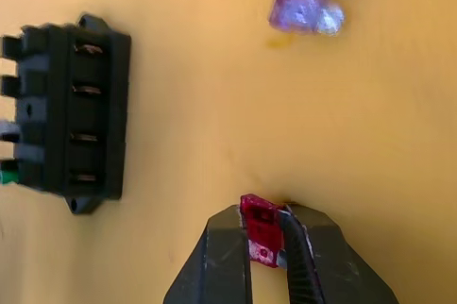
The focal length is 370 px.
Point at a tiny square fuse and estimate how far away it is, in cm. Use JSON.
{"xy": [261, 229], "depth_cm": 9.9}
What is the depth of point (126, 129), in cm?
14.0
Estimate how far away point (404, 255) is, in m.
0.074
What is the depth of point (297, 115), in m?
0.091
